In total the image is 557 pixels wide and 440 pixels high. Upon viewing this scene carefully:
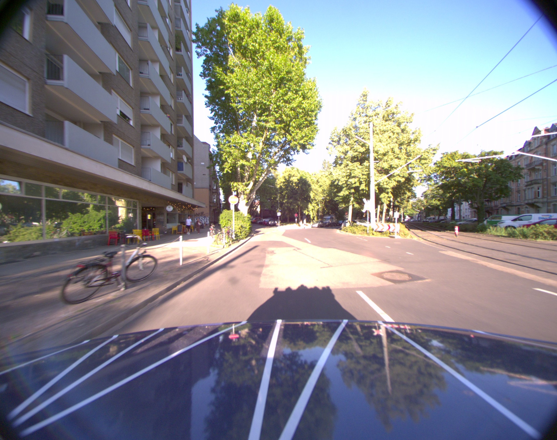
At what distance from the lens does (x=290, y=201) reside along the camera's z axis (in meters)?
42.3

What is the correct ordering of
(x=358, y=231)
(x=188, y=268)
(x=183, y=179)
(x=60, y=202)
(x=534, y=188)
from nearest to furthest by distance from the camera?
1. (x=188, y=268)
2. (x=60, y=202)
3. (x=358, y=231)
4. (x=183, y=179)
5. (x=534, y=188)

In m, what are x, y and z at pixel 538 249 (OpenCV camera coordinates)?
(13.48, 1.44, 10.19)

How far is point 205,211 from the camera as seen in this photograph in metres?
42.0

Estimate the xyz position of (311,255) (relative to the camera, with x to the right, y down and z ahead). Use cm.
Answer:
(154, 159, 941)

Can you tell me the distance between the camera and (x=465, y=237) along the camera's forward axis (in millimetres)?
16575

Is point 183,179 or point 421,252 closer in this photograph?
point 421,252

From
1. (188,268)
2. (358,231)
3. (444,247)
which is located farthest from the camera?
(358,231)

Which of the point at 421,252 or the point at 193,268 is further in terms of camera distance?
the point at 421,252

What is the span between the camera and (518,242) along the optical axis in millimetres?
12871

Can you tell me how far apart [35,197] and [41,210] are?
56 cm

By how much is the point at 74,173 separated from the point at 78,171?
10.7 inches

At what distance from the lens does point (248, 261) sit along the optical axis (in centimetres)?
803

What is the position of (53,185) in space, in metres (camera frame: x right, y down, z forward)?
(-9.55, -1.53, 8.27)

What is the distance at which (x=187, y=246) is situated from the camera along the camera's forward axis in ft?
37.7

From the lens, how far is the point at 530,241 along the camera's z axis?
499 inches

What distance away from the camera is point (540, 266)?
6.92 meters

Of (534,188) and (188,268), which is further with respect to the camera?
(534,188)

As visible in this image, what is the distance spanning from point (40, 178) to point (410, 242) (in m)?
19.4

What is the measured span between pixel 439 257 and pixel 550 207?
53.8m

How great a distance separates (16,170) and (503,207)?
83.4 m

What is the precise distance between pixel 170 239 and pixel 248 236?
617 cm

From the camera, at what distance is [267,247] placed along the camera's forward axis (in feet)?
39.4
